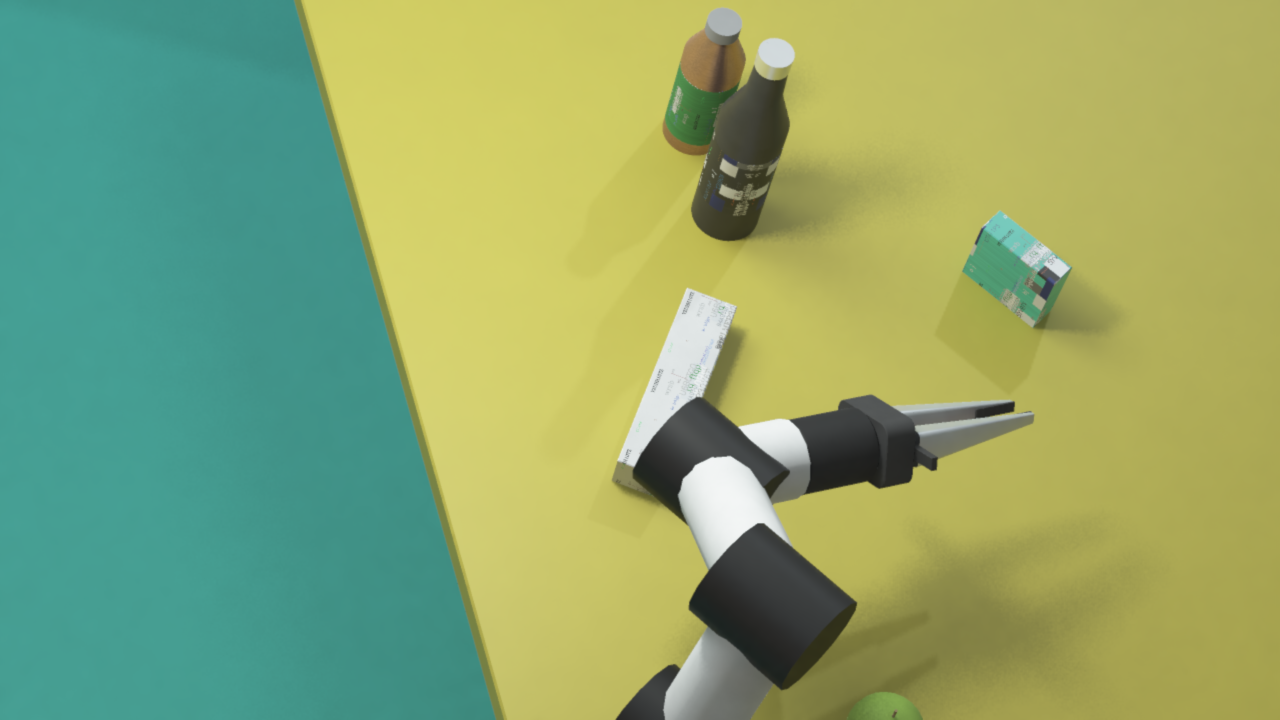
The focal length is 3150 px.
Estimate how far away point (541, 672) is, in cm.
249.1
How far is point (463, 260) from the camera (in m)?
2.685
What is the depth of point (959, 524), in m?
2.626
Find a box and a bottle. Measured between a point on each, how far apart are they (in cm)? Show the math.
Box: pixel (1016, 269), depth ≈ 270.8 cm
Bottle: pixel (704, 82), depth ≈ 269.5 cm
Difference in the image plane ≈ 31.3 cm
Depth difference = 270.8 − 269.5 = 1.3 cm
Total distance = √(difference in the image plane² + depth difference²) = √(31.3² + 1.3²) = 31.3 cm
